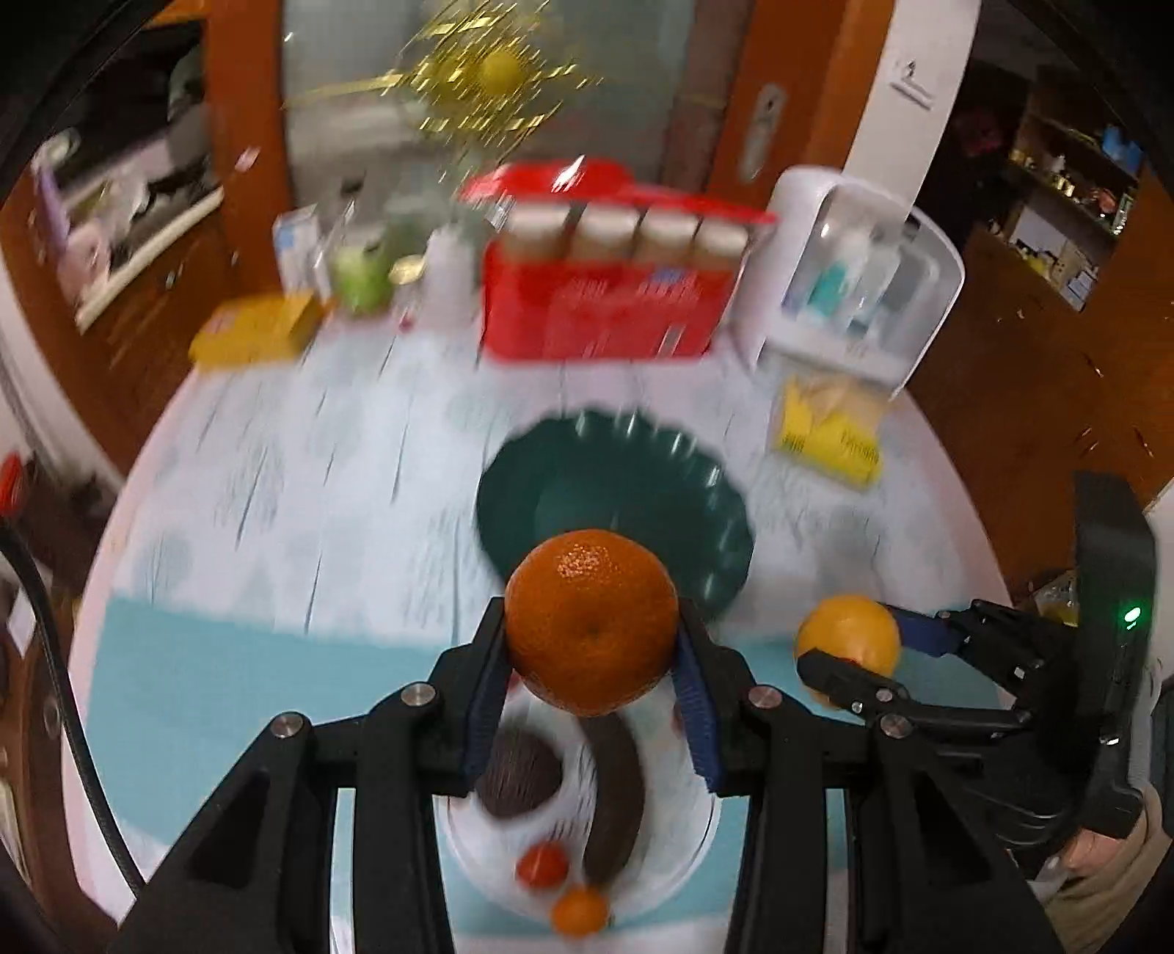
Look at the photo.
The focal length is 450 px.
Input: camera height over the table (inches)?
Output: 13 inches
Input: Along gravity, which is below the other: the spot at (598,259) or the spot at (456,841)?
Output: The spot at (456,841)
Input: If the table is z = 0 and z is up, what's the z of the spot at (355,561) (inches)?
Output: 0 inches
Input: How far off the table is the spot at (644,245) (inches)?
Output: 6 inches
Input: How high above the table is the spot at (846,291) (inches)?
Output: 6 inches
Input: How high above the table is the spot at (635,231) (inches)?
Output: 7 inches
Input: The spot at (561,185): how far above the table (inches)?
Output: 8 inches
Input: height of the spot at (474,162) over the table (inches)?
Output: 7 inches
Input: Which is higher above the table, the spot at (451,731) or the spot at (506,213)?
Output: The spot at (451,731)
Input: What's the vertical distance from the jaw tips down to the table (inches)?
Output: 8 inches
